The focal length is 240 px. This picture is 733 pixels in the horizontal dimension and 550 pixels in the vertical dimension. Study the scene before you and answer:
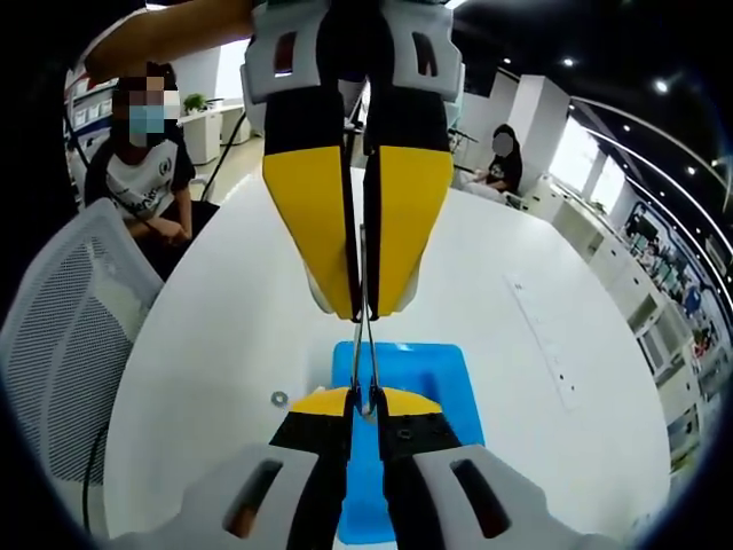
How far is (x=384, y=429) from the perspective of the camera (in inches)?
2.89

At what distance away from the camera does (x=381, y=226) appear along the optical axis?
0.061m

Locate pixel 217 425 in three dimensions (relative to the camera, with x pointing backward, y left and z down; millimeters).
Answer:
(-158, 139, 133)

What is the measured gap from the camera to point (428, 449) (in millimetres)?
58

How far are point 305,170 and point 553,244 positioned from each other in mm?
910

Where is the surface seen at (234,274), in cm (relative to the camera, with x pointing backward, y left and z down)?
(-29.5, 18.6, -0.7)

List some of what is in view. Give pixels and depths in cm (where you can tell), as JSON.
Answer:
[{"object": "mesh chair", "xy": [57, 332]}, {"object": "thin metal tweezers", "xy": [359, 328]}, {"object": "washer", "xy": [278, 399], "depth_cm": 19.6}]

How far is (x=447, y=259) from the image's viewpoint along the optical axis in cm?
42.3

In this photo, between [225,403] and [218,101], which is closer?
[225,403]

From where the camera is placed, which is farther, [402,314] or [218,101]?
[218,101]

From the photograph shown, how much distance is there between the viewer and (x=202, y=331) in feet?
0.730

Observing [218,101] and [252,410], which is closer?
[252,410]

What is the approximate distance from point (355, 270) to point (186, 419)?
0.759 feet

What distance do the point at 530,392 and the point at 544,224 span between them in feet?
2.849

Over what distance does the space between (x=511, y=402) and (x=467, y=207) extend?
56.9 centimetres

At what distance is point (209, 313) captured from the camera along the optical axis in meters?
0.242

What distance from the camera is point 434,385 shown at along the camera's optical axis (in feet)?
0.766

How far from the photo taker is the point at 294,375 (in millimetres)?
219
